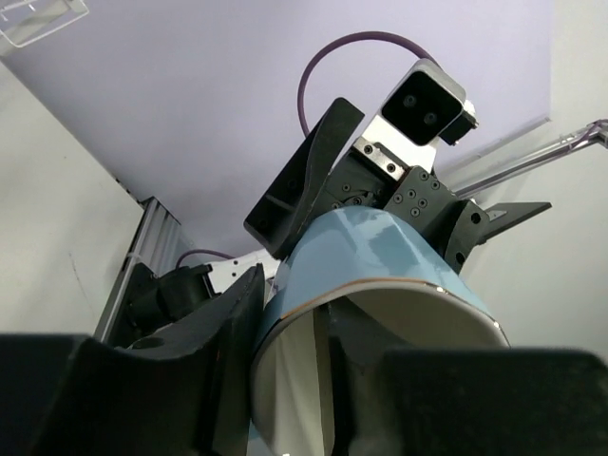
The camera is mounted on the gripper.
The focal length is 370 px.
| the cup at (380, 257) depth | 116 millimetres |
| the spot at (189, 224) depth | 851 millimetres |
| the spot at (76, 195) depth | 593 millimetres |
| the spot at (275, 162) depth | 783 millimetres |
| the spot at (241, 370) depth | 102 millimetres |
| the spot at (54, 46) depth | 587 millimetres |
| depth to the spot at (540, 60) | 739 millimetres |
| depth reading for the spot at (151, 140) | 709 millimetres |
